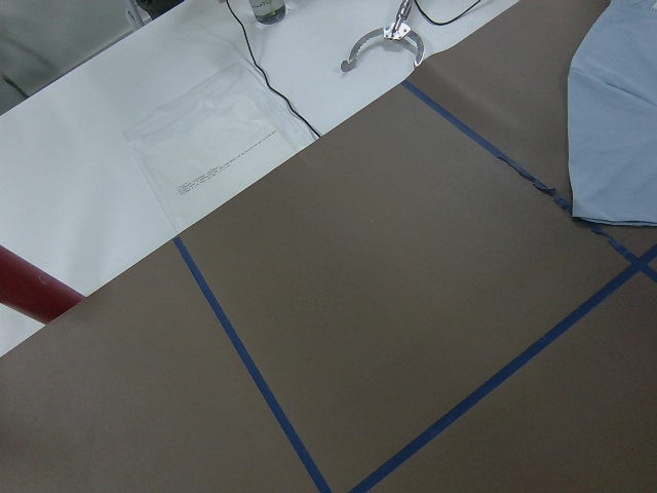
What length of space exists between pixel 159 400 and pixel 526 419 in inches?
15.62

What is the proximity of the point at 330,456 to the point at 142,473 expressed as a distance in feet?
0.683

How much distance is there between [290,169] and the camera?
2.215 feet

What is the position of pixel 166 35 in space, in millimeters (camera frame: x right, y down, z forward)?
(-367, -485, 1080)

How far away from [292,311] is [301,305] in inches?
0.52

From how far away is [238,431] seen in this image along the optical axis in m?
0.515

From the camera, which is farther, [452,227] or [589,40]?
[589,40]

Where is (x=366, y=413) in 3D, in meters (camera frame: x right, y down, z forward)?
(0.039, 0.170, 0.495)

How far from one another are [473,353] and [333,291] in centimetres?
17.3

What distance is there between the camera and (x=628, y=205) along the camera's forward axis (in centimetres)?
54.0

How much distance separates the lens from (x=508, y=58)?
0.687 m

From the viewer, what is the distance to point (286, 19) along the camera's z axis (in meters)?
1.014

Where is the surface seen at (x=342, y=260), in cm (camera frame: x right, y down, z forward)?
(1.6, 1.4, 58.8)

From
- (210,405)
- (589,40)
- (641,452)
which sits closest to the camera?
(641,452)

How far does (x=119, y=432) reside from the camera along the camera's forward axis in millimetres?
543

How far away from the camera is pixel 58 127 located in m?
1.010

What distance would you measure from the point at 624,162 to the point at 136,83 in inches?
36.40

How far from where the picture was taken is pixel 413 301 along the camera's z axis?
54.3cm

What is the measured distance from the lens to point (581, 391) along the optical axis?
1.515 feet

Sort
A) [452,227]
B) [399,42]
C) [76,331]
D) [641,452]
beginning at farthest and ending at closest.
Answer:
[399,42]
[76,331]
[452,227]
[641,452]

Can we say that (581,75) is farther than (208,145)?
No

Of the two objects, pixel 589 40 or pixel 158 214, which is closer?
pixel 589 40

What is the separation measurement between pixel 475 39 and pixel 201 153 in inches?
19.82
